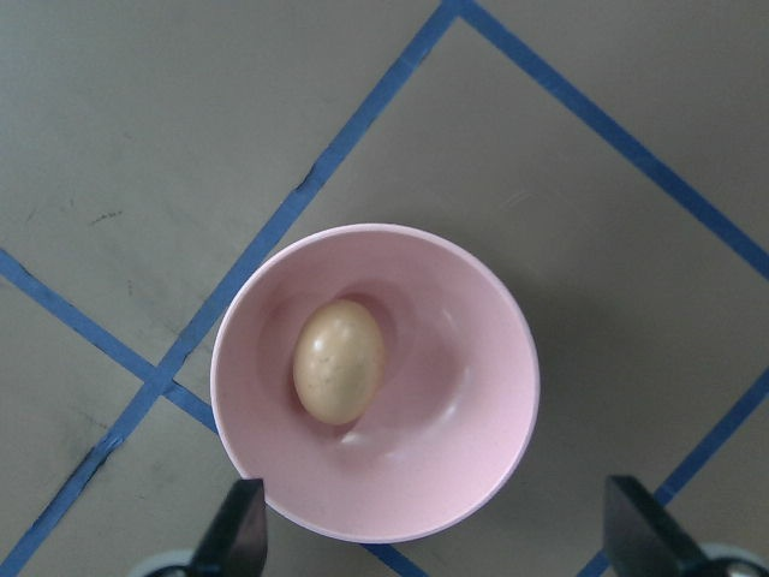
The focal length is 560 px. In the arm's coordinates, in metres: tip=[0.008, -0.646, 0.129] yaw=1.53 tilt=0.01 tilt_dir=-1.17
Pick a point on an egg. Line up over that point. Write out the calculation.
Egg: pixel (340, 343)
Where the gripper would land: (414, 380)
Gap right in the image ~ -0.035 m
Gap up in the image ~ 0.023 m
Image right, in the arm's axes = (cos(yaw), sin(yaw)) = (cos(1.53), sin(1.53)) = (0.041, 0.999)
Image up, in the arm's axes = (-sin(yaw), cos(yaw)) = (-0.999, 0.041)
Move = gap right * image right + gap up * image up = -0.035 * (0.041, 0.999) + 0.023 * (-0.999, 0.041) = (-0.024, -0.034) m
New position = tip + move = (0.008, -0.646) + (-0.024, -0.034) = (-0.016, -0.680) m
Distance to move = sqrt((-0.024)**2 + (-0.034)**2) = 0.042 m
Lined up to begin with (within 0.02 m)? 0.042 >= 0.02, so no
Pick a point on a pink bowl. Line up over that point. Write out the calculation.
Pink bowl: pixel (441, 435)
Where the gripper would land: (414, 380)
Gap right in the image ~ 0.012 m
Gap up in the image ~ -0.024 m
Image right, in the arm's axes = (cos(yaw), sin(yaw)) = (cos(1.53), sin(1.53)) = (0.041, 0.999)
Image up, in the arm's axes = (-sin(yaw), cos(yaw)) = (-0.999, 0.041)
Move = gap right * image right + gap up * image up = 0.012 * (0.041, 0.999) + (-0.024) * (-0.999, 0.041) = (0.024, 0.011) m
New position = tip + move = (0.008, -0.646) + (0.024, 0.011) = (0.032, -0.635) m
Distance to move = sqrt(0.024**2 + 0.011**2) = 0.026 m
Lined up to begin with (within 0.02 m)? 0.026 >= 0.02, so no
